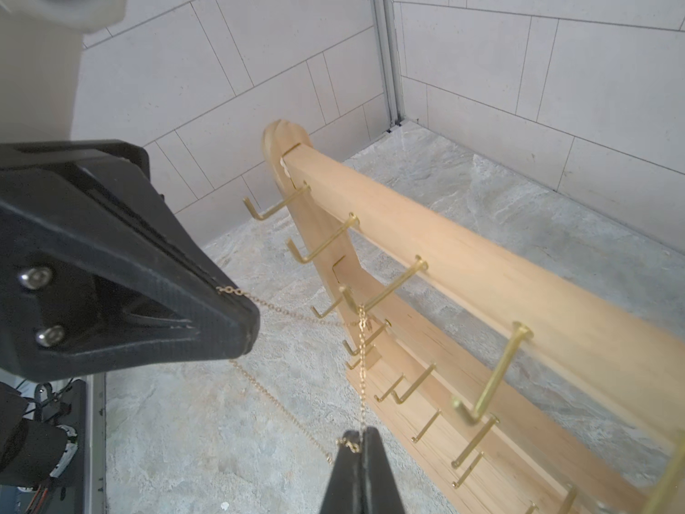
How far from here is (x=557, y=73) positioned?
1.317 ft

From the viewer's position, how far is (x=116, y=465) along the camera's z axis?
0.40 meters

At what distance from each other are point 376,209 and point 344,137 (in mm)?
654

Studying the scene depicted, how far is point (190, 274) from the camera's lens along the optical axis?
0.11m

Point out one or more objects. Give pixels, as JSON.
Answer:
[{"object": "thin gold necklace", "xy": [361, 356]}]

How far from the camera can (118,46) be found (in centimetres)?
48.7

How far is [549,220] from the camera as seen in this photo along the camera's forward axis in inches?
17.09

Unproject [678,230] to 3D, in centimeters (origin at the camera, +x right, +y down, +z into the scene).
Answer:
(41.9, -3.1, 36.1)

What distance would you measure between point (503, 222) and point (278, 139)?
1.317 ft

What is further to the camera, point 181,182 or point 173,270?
point 181,182

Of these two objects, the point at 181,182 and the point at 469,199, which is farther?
the point at 181,182

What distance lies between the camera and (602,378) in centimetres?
7.3

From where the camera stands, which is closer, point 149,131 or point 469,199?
point 469,199

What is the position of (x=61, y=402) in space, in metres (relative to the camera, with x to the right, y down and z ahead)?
(-0.409, 0.198, 0.463)

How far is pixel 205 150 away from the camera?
2.016ft

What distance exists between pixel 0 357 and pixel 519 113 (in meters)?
0.59

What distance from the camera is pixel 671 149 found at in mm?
333

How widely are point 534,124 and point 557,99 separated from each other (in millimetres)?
48
